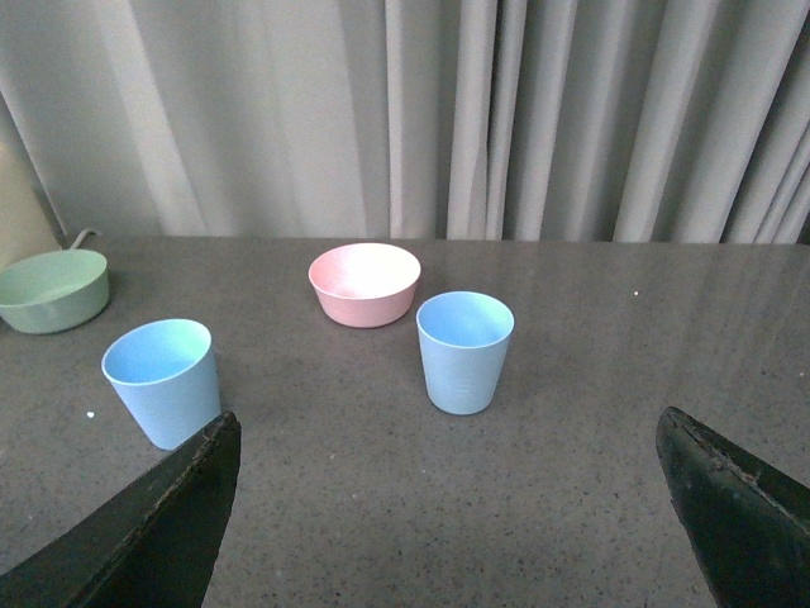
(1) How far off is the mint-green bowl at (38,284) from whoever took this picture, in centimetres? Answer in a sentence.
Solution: Looking through the camera, the mint-green bowl at (38,284) is about 57.6 cm away.
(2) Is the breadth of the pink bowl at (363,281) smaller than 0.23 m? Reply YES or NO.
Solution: YES
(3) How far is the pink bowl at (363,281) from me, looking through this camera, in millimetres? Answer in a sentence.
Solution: Measured from the camera, the pink bowl at (363,281) is 594 mm away.
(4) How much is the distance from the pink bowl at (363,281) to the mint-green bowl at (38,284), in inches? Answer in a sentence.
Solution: Measured in 3D, the distance from the pink bowl at (363,281) to the mint-green bowl at (38,284) is 14.8 in.
